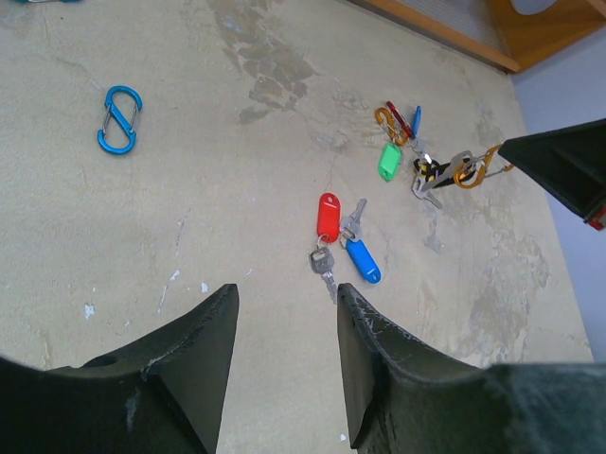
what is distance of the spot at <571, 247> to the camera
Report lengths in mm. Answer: 625 mm.
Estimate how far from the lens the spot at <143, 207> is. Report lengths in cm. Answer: 24.7 cm.
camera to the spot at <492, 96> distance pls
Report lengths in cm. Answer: 61.2 cm.
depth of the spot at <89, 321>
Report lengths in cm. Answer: 21.4 cm.
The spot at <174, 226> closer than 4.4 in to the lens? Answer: No.
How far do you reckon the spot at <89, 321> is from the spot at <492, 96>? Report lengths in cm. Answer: 65.5 cm.
